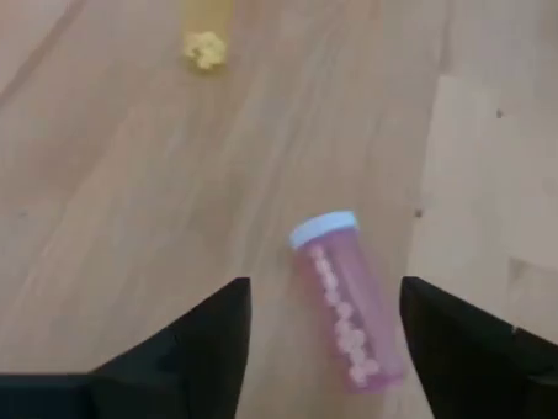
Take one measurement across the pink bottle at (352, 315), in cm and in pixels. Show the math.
Real size ≈ 6.9 cm
Edges: (318, 216), (378, 388)
Apparent size = √((378 − 318)² + (388 − 216)²) = 182 px
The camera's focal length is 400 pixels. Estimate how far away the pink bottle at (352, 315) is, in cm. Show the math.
Depth = focal length × real size / apparent size = 400 × 6.9 / 182 = 15.2 cm
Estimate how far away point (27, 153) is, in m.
0.165
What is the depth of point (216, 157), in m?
0.178
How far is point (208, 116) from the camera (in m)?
0.186
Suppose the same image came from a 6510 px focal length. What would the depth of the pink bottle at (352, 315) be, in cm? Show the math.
Depth = focal length × real size / apparent size = 6510 × 6.9 / 182 = 246.8 cm
